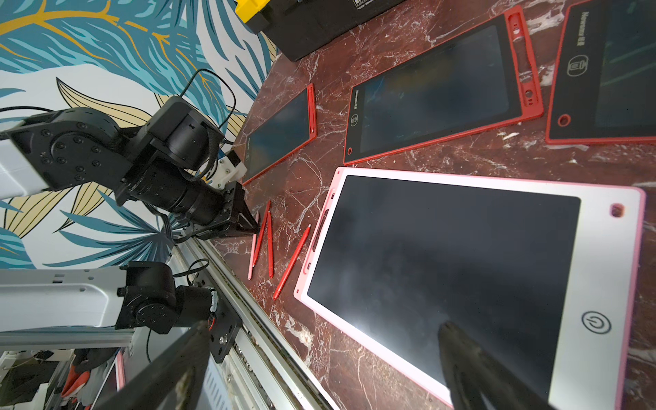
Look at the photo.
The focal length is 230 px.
**closer to the fingers: the red tablet at x=465, y=89 or the pink-and-white tablet at x=511, y=258
Return JSON.**
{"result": "pink-and-white tablet"}

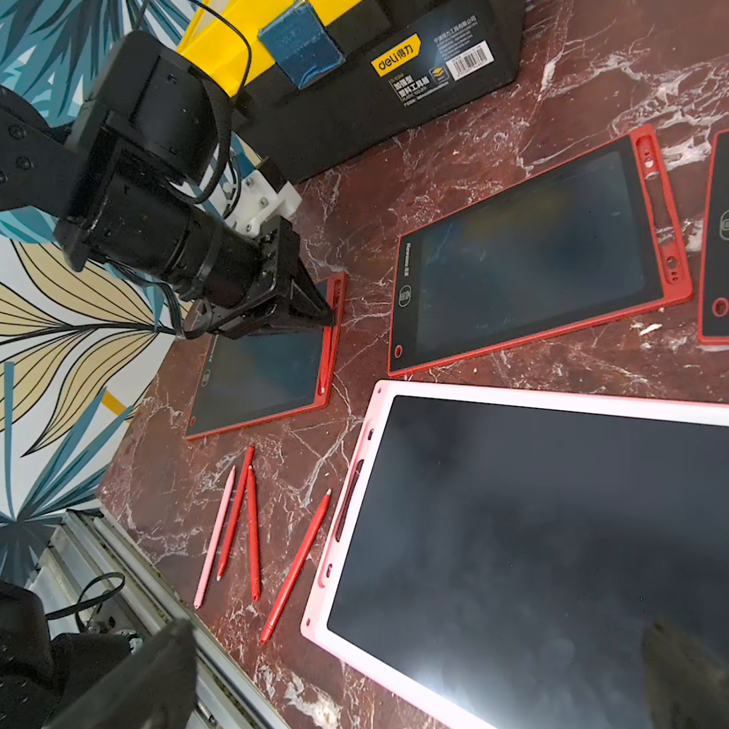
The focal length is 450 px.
**closer to the fingers: the red tablet at x=553, y=260 or the pink-and-white tablet at x=540, y=520
Return JSON.**
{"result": "pink-and-white tablet"}

